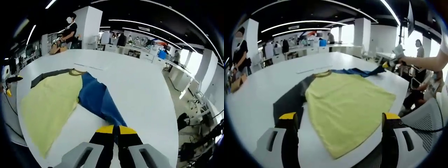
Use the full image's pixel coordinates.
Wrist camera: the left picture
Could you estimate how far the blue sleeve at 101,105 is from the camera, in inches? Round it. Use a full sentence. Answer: The blue sleeve at 101,105 is at a depth of 10 in.
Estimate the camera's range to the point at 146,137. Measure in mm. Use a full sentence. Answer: The point at 146,137 sits 174 mm from the camera.
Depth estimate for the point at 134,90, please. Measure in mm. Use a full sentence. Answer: The range from the camera to the point at 134,90 is 340 mm.
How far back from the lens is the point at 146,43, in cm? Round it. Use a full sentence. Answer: The point at 146,43 appears at a camera distance of 438 cm.
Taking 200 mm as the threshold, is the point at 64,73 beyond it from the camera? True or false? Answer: True
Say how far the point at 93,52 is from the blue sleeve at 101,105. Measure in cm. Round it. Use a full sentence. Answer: Measured in 3D, the distance from the point at 93,52 to the blue sleeve at 101,105 is 87 cm.
